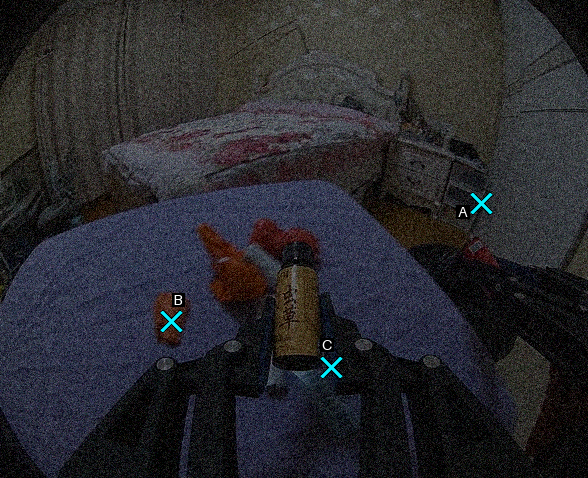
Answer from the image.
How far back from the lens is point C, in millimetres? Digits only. 73
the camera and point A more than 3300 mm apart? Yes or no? No.
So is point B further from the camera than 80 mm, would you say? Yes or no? Yes.
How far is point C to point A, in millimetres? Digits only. 1964
